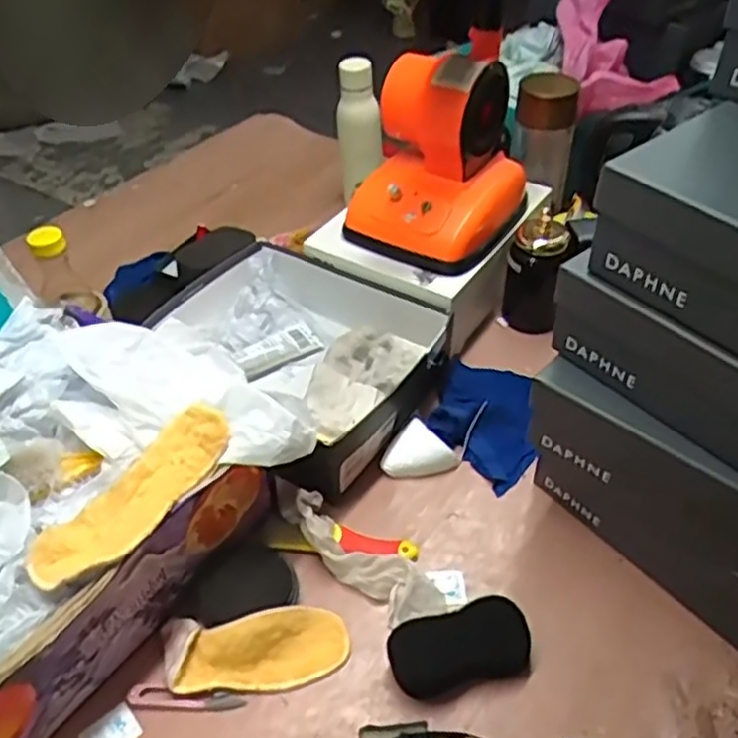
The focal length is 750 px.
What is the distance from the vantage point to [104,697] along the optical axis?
0.662 meters

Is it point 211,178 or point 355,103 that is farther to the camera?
point 211,178

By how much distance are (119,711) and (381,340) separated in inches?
18.75

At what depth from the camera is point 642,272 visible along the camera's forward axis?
0.576m

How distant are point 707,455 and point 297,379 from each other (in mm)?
511

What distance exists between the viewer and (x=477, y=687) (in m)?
0.661

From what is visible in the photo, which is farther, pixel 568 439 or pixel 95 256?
pixel 95 256

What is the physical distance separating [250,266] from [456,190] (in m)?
0.283

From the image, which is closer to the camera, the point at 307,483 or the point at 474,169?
the point at 307,483

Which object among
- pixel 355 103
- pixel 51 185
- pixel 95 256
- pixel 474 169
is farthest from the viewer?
pixel 51 185

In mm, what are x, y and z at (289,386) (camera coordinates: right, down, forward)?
(-102, 22, 949)

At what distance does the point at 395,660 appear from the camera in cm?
66.7

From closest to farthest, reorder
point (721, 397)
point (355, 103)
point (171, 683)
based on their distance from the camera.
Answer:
point (721, 397) → point (171, 683) → point (355, 103)

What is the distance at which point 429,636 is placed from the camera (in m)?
0.674

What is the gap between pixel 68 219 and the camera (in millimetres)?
1220

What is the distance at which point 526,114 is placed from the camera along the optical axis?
1.010m

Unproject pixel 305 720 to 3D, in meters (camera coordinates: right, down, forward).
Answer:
(-0.056, 0.306, 0.649)

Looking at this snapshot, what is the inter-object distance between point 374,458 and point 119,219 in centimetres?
69.6

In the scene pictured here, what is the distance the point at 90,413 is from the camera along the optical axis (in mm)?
688

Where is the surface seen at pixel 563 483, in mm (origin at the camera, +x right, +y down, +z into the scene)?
(198, 116, 757)

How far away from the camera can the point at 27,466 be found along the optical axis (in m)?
0.650

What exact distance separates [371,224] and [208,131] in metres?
1.852

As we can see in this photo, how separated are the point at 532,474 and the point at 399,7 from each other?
1.624 ft
